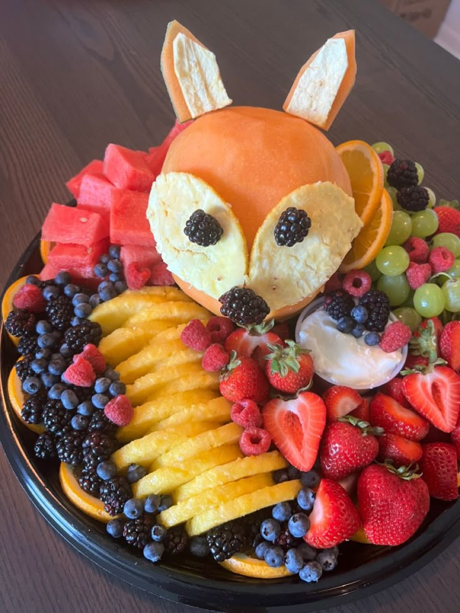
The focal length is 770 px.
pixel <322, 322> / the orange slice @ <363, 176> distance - 10.2 cm
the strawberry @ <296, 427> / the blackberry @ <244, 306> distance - 8.8 cm
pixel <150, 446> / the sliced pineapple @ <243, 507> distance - 6.6 cm
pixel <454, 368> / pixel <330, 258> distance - 11.7 cm
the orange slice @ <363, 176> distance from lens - 51.9 cm
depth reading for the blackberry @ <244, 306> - 44.7 cm
